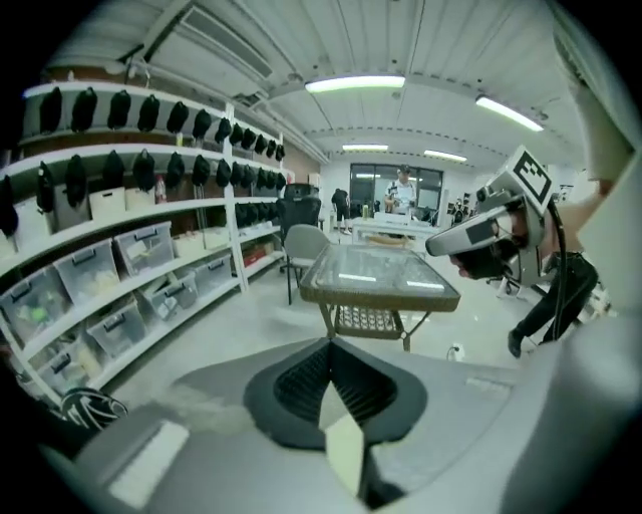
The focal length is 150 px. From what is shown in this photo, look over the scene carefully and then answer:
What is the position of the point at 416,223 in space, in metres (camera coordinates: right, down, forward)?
(0.887, -0.365, 1.285)

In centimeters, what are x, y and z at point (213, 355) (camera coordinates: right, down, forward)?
(-78.1, 66.9, 83.3)

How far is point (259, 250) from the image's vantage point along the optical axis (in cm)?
204.0

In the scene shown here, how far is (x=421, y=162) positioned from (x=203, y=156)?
535.3 centimetres

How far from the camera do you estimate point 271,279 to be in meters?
1.880

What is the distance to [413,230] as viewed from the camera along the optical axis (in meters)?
1.149

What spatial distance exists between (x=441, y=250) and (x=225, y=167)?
159.1cm

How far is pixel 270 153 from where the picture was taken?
1610 mm

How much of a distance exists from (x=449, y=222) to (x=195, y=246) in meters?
5.776

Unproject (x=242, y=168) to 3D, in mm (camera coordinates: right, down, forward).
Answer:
(-810, -939, 1272)

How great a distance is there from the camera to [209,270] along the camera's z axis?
3.884 feet

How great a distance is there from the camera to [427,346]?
0.911 meters

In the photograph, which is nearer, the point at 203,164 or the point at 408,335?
the point at 408,335

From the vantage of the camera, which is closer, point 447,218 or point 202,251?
point 202,251

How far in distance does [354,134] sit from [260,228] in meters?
3.035

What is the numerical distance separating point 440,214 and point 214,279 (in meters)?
5.806

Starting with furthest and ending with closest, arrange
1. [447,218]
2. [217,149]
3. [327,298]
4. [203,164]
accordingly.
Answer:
[447,218] → [217,149] → [203,164] → [327,298]

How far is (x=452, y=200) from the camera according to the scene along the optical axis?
12.188 feet

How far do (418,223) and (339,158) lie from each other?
4.260m

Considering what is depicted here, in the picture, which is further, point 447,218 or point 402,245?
point 447,218

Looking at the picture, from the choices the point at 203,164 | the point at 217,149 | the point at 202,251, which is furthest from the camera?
the point at 217,149

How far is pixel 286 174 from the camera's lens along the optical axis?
6.893 feet

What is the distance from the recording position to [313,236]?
105.3 centimetres
